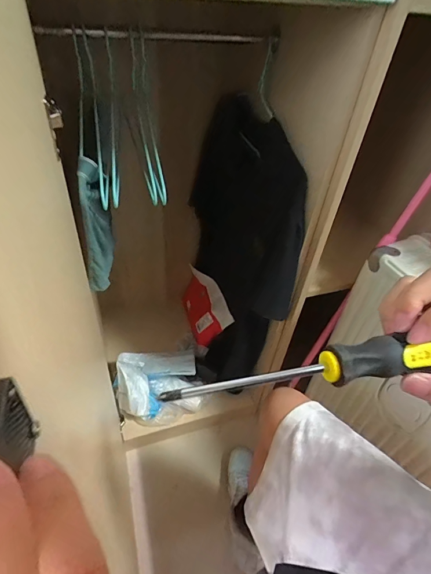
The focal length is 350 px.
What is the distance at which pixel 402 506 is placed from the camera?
44.0 cm

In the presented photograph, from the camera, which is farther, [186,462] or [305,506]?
[186,462]

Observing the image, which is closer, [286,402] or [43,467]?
[43,467]

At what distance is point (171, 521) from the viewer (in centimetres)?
92.0

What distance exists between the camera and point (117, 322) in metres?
1.309

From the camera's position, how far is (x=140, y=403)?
956mm

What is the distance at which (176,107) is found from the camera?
985mm

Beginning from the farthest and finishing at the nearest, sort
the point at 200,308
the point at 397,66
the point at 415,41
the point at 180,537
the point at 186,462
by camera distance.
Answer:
the point at 200,308
the point at 186,462
the point at 180,537
the point at 397,66
the point at 415,41

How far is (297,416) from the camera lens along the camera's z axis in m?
0.553

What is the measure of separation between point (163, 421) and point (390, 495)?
0.650m

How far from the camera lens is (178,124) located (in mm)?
1032

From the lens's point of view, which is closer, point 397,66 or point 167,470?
point 397,66

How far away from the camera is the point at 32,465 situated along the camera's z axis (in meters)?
0.115

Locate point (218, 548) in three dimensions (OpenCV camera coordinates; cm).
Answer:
(0.7, 67.0, 89.6)

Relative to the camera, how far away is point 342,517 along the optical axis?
1.496 feet

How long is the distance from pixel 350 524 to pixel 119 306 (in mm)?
1021

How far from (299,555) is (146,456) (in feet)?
2.062

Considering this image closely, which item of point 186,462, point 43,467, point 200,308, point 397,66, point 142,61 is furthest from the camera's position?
point 200,308

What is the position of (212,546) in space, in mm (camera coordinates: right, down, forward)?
(-7, 667, 899)

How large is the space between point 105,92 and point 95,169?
0.160 metres

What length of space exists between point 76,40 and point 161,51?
14.11 inches

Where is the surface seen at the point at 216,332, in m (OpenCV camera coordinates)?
(0.005, 0.147, 1.135)

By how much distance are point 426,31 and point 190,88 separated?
0.616 meters
